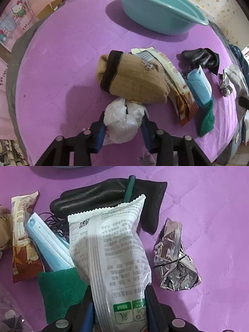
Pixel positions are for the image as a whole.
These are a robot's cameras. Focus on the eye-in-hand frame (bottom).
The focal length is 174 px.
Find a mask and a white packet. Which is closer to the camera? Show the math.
Mask: pixel (47, 242), depth ~ 19.4 cm
White packet: pixel (112, 253), depth ~ 10.9 cm
Comparison: 10.9 < 19.4
Answer: white packet
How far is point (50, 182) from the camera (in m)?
0.275
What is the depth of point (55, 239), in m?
0.193
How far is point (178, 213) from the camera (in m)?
0.222
